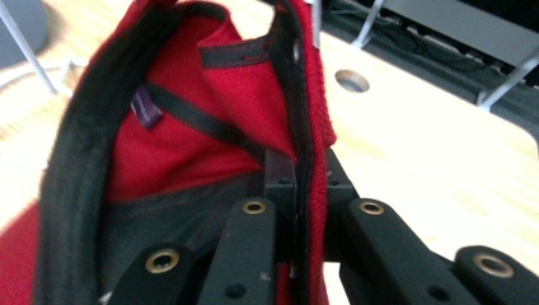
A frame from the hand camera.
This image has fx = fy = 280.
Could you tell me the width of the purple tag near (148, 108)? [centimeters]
1.4 cm
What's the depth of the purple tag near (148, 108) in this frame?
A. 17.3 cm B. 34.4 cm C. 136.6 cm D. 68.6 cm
A.
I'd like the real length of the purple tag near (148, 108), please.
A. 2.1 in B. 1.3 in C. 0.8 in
C.
